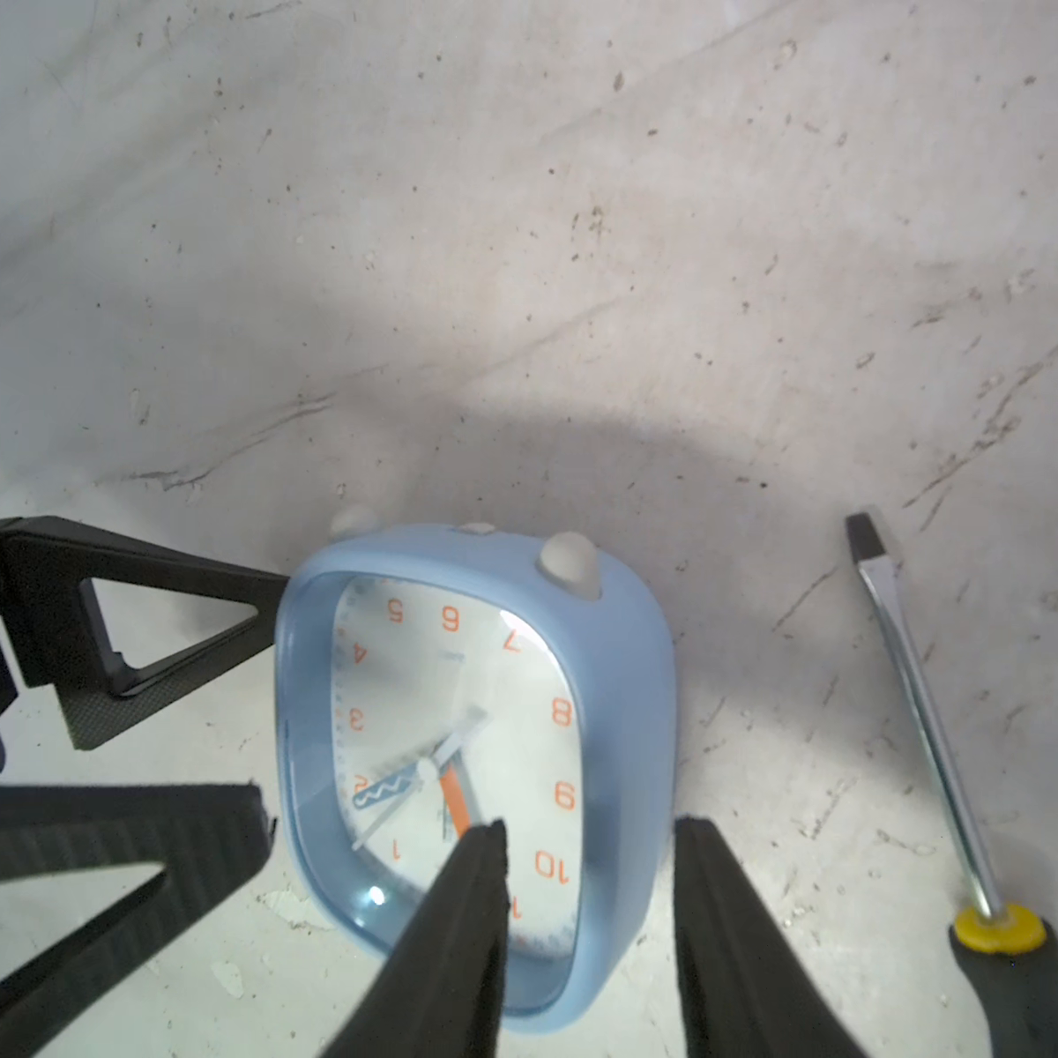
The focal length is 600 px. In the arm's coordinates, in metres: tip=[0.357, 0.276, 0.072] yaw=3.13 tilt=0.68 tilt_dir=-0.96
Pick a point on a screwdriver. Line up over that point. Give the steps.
Screwdriver: pixel (1008, 949)
Going straight down, the gripper lands at: (604, 837)
Gap right in the picture ≈ 0.062 m
Gap up in the picture ≈ -0.019 m
Picture right, in the arm's axes = (cos(yaw), sin(yaw)) = (cos(3.13), sin(3.13)) = (-1.000, 0.012)
Picture up, in the arm's axes = (-sin(yaw), cos(yaw)) = (-0.012, -1.000)
Move = gap right * picture right + gap up * picture up = 0.062 * (-1.000, 0.012) + (-0.019) * (-0.012, -1.000) = (-0.062, 0.020) m
Target = tip + move = (0.357, 0.276) + (-0.062, 0.020) = (0.295, 0.296) m
Length of the move = sqrt((-0.062)^2 + 0.020^2) = 0.065 m
Lined up before the move (within 0.02 m)? 0.065 >= 0.02, so no
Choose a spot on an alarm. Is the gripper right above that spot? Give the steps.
Alarm: pixel (473, 648)
Going straight down, the gripper lands at: (604, 837)
Gap right in the picture ≈ -0.036 m
Gap up in the picture ≈ 0.027 m
Picture right, in the arm's axes = (cos(yaw), sin(yaw)) = (cos(3.13), sin(3.13)) = (-1.000, 0.012)
Picture up, in the arm's axes = (-sin(yaw), cos(yaw)) = (-0.012, -1.000)
Move = gap right * picture right + gap up * picture up = -0.036 * (-1.000, 0.012) + 0.027 * (-0.012, -1.000) = (0.036, -0.027) m
Target = tip + move = (0.357, 0.276) + (0.036, -0.027) = (0.393, 0.249) m
Length of the move = sqrt(0.036^2 + (-0.027)^2) = 0.045 m
Lined up (within 0.02 m)? 0.045 >= 0.02, so no
